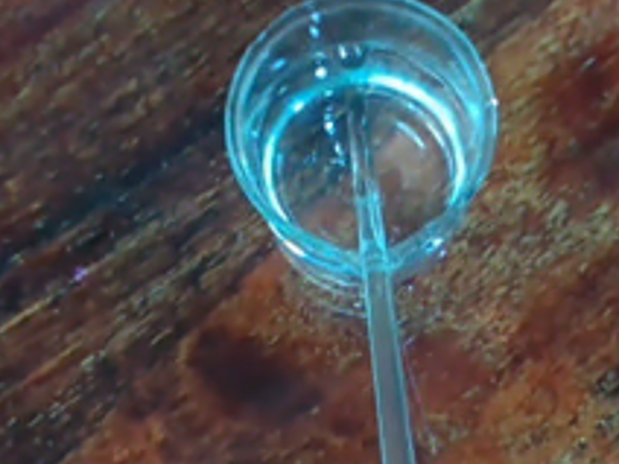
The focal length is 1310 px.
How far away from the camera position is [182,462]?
51.2 cm

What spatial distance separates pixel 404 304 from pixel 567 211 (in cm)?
7.5

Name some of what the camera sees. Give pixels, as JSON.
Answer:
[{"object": "beaker", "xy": [360, 141]}, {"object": "glass rod", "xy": [392, 445]}]

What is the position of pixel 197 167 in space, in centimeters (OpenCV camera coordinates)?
(-4.4, -2.5, 53.1)

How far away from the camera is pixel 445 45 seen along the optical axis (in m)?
0.428

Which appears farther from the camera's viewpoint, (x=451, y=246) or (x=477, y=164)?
(x=451, y=246)

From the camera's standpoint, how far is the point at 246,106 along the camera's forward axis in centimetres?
43.1

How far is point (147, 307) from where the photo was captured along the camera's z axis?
52.3 cm

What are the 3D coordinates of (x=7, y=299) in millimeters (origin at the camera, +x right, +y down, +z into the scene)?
(-117, 27, 526)

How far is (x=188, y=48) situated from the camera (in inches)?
21.23

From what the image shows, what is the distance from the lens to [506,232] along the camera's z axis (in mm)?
521

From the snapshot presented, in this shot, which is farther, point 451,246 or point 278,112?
point 451,246

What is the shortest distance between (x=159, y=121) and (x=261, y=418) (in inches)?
4.93

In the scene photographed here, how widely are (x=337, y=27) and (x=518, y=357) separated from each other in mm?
153

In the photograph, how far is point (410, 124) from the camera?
51.1cm

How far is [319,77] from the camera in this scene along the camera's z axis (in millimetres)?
480

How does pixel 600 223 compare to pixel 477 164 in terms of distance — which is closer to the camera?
pixel 477 164

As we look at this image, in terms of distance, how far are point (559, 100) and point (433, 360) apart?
0.383 feet
